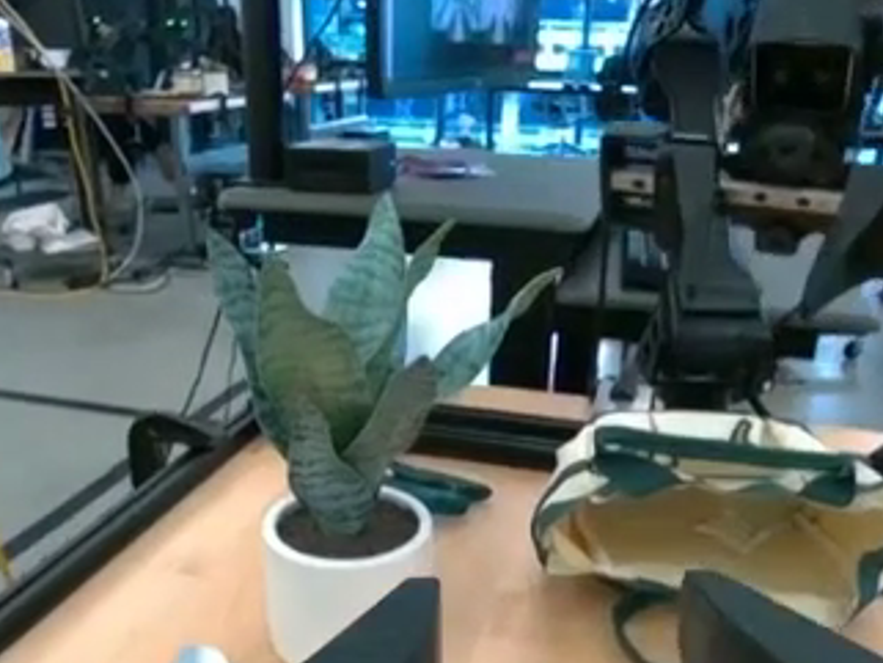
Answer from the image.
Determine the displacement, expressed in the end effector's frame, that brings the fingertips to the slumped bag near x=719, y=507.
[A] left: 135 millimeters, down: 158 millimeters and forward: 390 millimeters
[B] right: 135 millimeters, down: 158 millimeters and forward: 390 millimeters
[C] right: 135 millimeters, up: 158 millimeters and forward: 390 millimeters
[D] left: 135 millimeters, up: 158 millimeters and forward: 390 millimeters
[B] right: 135 millimeters, down: 158 millimeters and forward: 390 millimeters

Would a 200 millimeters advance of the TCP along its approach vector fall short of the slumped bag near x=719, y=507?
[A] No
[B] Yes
[B] Yes

